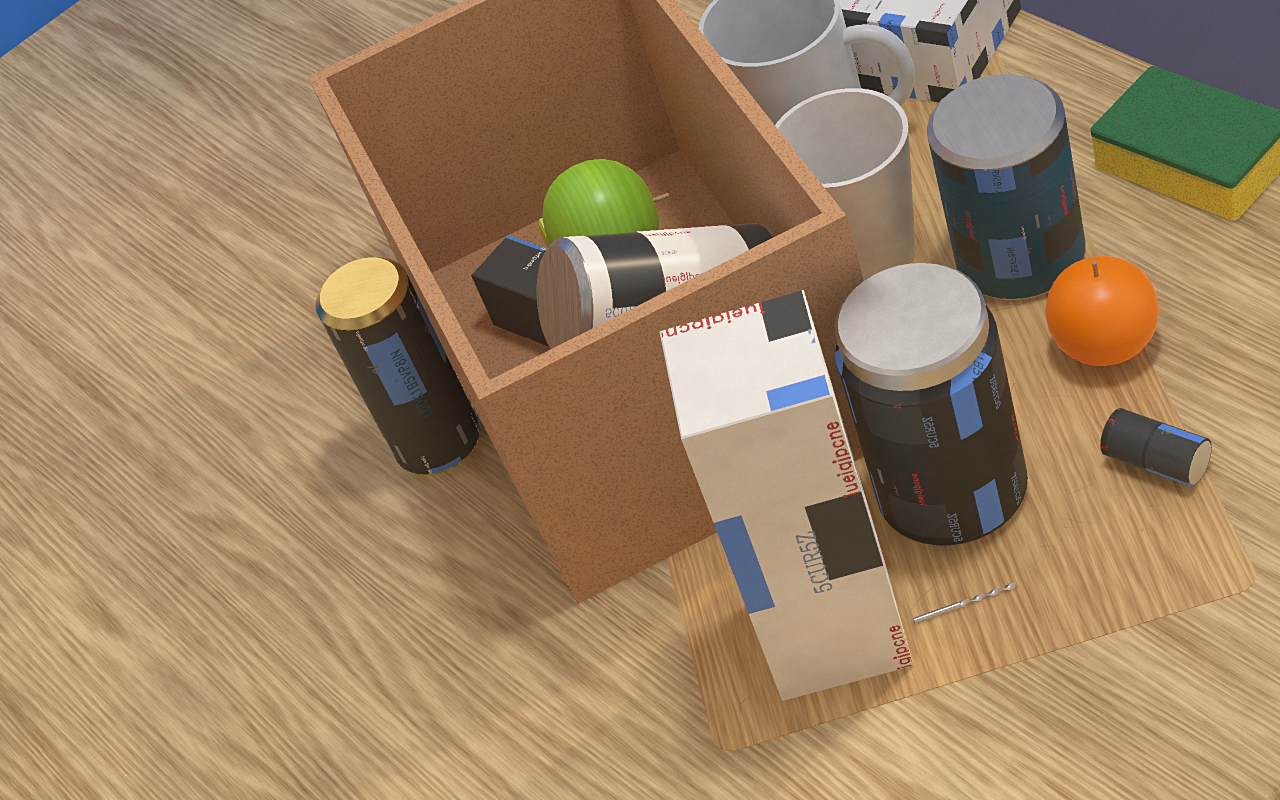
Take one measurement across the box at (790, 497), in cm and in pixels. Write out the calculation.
Physical size ≈ 6.8 cm
Opposite edges: (713, 520), (858, 477)
Size in pixels = sqrt((858 - 713)^2 + (520 - 477)^2) = 151 px
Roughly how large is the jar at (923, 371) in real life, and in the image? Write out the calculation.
Physical size ≈ 15.1 cm
Opposite edges: (894, 267), (972, 540)
Size in pixels = sqrt((972 - 894)^2 + (540 - 267)^2) = 284 px
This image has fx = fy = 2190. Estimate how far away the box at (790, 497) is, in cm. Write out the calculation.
Depth = focal length * physical size / size in pixels = 2190 * 6.8 / 151 = 98.6 cm
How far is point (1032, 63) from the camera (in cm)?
136.0
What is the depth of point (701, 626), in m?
1.142
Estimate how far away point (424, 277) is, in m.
1.119
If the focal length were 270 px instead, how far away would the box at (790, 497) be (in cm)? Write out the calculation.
Depth = focal length * physical size / size in pixels = 270 * 6.8 / 151 = 12.2 cm
